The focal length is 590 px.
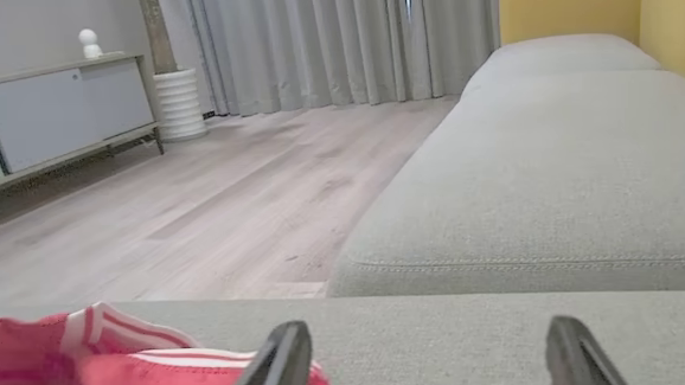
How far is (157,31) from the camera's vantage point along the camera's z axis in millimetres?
3379

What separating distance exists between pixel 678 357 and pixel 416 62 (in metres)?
3.493

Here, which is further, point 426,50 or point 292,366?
point 426,50

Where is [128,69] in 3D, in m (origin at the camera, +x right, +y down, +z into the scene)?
(-0.972, -0.550, 2.970)

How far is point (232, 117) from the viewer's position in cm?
405.7

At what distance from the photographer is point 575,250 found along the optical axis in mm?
539

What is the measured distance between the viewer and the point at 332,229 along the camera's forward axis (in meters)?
1.706

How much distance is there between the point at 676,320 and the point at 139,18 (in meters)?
3.658

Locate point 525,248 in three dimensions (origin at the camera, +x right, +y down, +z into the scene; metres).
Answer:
(0.179, 0.053, 0.557)

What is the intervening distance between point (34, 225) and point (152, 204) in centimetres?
41.4

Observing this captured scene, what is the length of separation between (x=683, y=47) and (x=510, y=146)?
97.0 cm

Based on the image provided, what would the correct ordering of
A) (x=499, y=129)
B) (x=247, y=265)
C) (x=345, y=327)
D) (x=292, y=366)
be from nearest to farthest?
(x=292, y=366) → (x=345, y=327) → (x=499, y=129) → (x=247, y=265)

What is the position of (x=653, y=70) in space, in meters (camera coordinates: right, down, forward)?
(0.736, -0.293, 1.366)

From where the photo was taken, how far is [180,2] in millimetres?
3958

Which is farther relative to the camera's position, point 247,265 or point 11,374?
point 247,265

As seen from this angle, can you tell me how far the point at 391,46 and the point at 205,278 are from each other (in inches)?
99.05

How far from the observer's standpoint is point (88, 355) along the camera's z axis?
0.981 ft

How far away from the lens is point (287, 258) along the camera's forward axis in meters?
1.545

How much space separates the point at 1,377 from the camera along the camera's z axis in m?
0.291

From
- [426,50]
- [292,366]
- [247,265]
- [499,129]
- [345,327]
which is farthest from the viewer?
[426,50]

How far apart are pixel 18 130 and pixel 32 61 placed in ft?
2.255

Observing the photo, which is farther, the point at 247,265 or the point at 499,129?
the point at 247,265

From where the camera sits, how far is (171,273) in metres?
1.575
